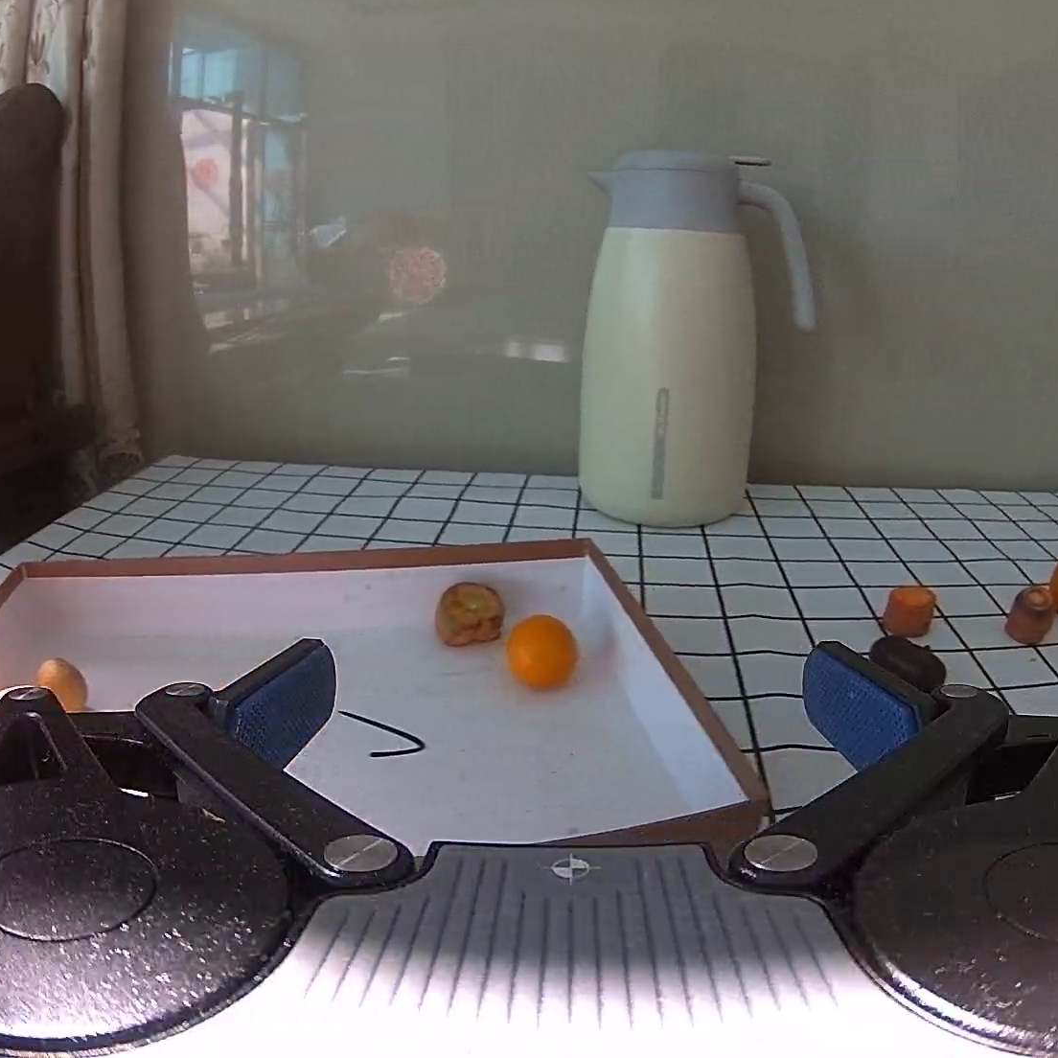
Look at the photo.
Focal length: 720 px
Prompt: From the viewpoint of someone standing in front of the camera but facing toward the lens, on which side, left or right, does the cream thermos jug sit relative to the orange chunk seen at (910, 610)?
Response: right

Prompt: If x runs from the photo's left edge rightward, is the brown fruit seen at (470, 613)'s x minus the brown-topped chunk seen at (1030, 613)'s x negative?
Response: yes

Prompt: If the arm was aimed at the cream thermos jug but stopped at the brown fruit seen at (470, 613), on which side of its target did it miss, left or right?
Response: left

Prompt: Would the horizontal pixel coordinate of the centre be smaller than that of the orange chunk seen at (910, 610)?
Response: yes

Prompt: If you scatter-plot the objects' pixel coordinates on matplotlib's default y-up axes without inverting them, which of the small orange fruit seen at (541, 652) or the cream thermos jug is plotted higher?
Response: the small orange fruit

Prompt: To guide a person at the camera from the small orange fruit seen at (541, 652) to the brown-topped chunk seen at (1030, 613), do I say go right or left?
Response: right

